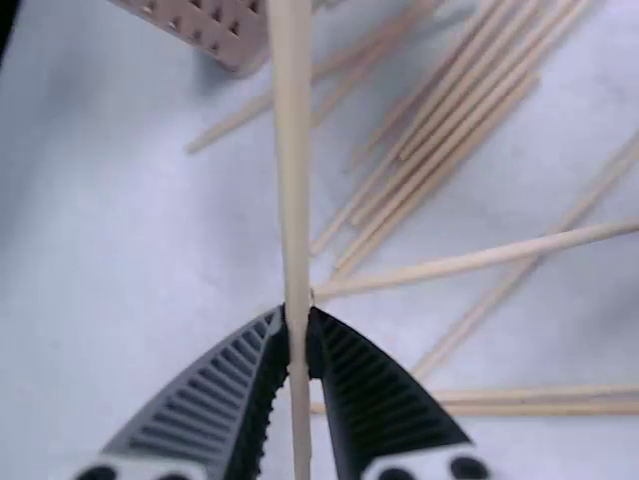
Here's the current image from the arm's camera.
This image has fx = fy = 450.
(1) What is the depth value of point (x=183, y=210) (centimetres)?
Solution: 30.7 centimetres
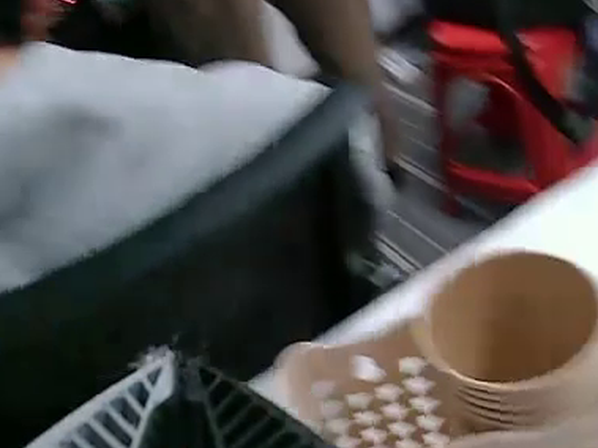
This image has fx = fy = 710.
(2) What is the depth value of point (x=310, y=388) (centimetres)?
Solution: 36.5 centimetres
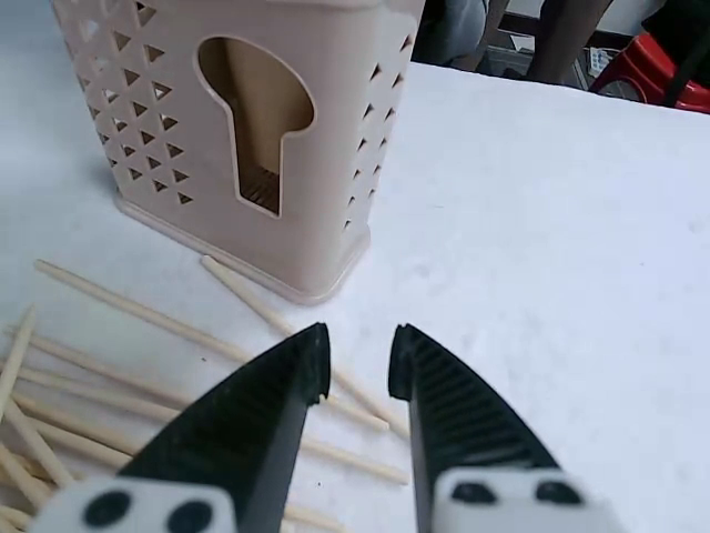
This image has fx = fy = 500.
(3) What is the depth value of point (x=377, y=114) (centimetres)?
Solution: 20.6 centimetres
